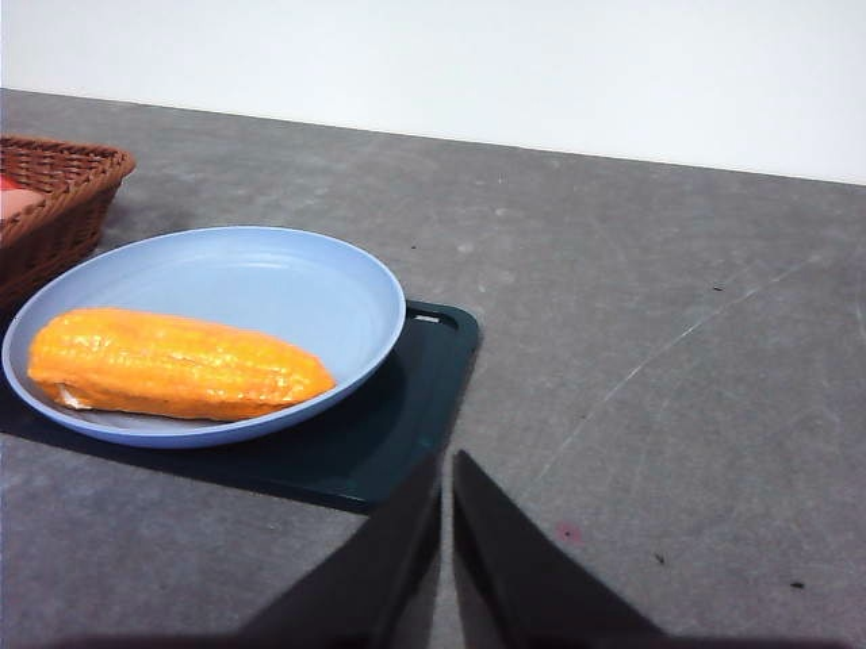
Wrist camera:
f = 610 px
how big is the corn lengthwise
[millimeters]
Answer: 129
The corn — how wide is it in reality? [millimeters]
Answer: 45
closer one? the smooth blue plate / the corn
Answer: corn
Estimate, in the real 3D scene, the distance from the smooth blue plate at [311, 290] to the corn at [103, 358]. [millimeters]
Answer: 138
